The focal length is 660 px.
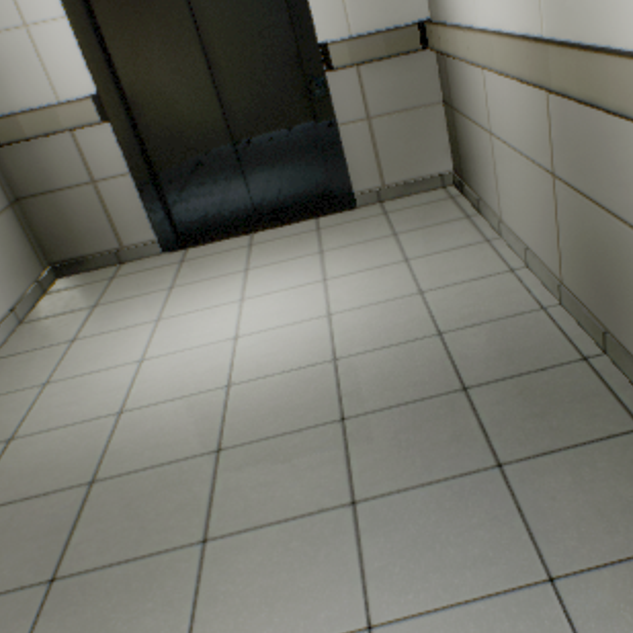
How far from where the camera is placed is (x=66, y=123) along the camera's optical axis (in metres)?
4.79

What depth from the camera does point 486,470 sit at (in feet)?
6.85

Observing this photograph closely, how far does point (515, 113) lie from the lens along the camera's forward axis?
3.07m

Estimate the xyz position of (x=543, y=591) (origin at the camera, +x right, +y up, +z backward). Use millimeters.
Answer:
(600, -726, -1610)

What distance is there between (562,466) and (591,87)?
121cm

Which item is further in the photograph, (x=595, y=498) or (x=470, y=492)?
(x=470, y=492)

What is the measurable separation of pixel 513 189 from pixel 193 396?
192cm

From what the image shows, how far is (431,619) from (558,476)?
640 millimetres

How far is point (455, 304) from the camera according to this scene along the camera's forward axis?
3233 millimetres

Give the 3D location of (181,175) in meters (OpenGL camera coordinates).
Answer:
(-0.95, 1.01, -5.10)

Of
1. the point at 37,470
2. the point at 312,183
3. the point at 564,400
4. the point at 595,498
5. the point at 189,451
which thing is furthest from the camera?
the point at 312,183

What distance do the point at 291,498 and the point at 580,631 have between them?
1058 mm

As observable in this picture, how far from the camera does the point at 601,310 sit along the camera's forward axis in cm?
247

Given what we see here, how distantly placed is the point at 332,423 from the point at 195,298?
74.1 inches

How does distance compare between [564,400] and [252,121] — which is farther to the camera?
[252,121]

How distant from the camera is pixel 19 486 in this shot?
2781mm

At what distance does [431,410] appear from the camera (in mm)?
2474

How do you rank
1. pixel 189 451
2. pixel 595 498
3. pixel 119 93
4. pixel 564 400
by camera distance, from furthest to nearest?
pixel 119 93
pixel 189 451
pixel 564 400
pixel 595 498

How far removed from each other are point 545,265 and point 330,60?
2.35 m

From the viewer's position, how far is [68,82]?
474 cm

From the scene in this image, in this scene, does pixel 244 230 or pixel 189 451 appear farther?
pixel 244 230

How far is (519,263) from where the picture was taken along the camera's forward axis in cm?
348

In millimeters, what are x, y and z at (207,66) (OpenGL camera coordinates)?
(-701, 1689, -4798)
